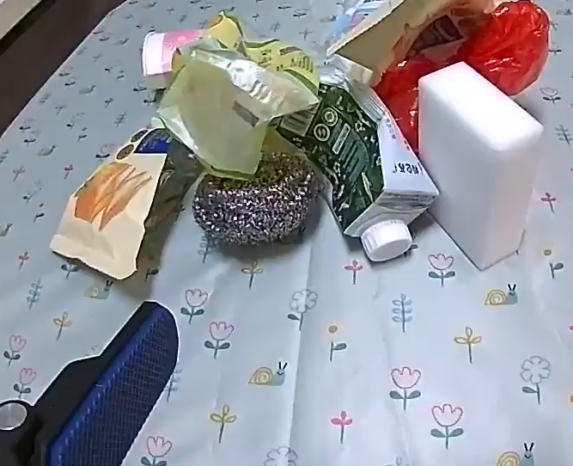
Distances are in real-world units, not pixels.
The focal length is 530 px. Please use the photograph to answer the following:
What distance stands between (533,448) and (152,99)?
0.432 m

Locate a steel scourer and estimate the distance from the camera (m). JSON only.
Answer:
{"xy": [256, 207], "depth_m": 0.307}

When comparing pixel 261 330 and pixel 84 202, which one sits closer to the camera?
pixel 261 330

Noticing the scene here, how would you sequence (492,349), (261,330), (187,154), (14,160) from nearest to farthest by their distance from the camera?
(492,349)
(261,330)
(187,154)
(14,160)

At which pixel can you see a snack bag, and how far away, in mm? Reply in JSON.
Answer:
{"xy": [112, 211], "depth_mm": 342}

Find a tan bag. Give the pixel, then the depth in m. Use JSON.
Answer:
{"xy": [430, 1], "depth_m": 0.264}

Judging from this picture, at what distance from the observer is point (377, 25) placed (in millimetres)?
267

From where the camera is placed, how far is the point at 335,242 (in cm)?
33.8

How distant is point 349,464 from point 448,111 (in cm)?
18.6

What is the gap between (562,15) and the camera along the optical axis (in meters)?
0.468

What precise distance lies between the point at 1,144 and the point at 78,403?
1.659ft

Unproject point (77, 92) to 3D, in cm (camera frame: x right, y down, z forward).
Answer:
(-23.3, -14.2, 53.3)

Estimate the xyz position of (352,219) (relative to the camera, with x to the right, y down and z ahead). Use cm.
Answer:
(3.8, -0.8, 30.4)

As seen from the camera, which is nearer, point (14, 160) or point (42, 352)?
point (42, 352)

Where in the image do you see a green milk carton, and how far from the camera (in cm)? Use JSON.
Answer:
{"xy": [366, 156], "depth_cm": 30.6}

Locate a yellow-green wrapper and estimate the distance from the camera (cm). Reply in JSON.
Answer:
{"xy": [233, 95], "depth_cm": 28.0}

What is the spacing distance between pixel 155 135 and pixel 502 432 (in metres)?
0.296

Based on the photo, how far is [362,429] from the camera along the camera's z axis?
25.6cm

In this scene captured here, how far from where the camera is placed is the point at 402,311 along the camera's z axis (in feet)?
0.969

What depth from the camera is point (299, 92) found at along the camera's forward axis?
0.923 feet

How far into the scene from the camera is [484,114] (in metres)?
0.240

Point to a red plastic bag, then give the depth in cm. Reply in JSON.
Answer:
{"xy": [490, 52], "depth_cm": 30.2}

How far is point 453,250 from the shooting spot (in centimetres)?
31.4
